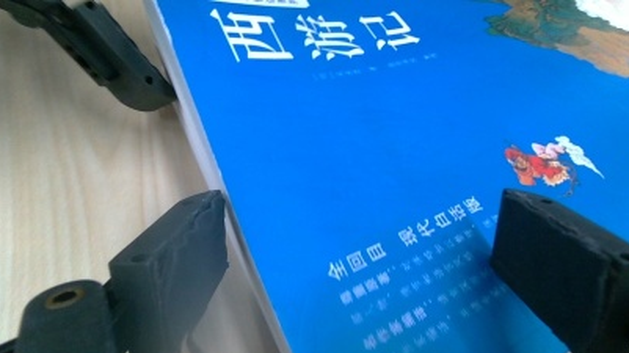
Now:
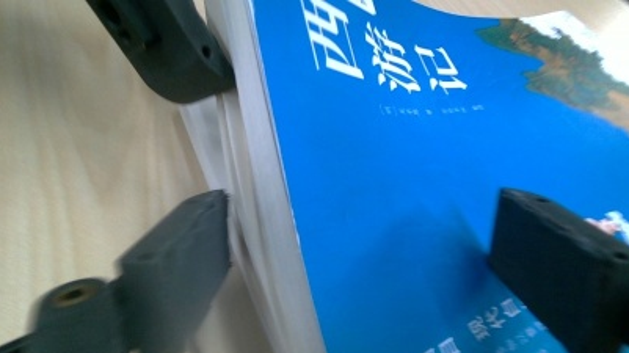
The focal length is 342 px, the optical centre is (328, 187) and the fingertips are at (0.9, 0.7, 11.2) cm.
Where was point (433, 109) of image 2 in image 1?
[379, 65]
